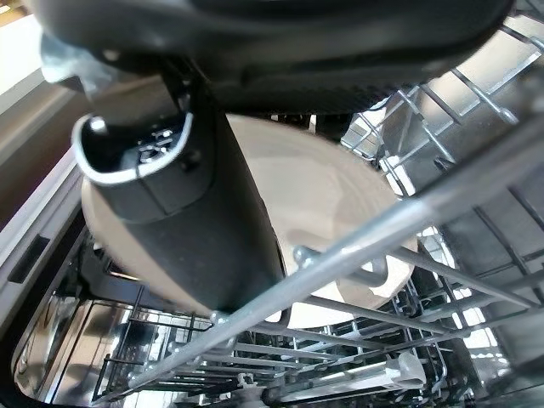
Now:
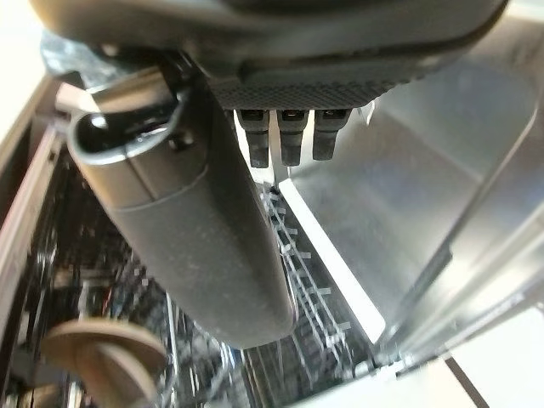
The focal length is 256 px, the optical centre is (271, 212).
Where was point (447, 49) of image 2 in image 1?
on the gripper
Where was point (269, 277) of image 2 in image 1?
on the gripper
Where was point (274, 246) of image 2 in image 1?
moved
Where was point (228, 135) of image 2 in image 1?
on the gripper
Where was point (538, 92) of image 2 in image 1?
out of view
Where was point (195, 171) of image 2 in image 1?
on the gripper
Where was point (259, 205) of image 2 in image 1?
moved
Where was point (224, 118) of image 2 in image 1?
on the gripper
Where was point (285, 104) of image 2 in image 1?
on the gripper
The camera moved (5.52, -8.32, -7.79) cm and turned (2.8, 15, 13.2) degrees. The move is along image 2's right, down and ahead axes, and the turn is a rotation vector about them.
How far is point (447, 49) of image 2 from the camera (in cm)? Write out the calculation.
Match in image 1: it moves with the camera, so can't triangulate
Depth ≈ 5.0 cm
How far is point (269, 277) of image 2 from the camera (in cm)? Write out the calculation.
Match in image 1: it moves with the camera, so can't triangulate
Depth ≈ 8.1 cm
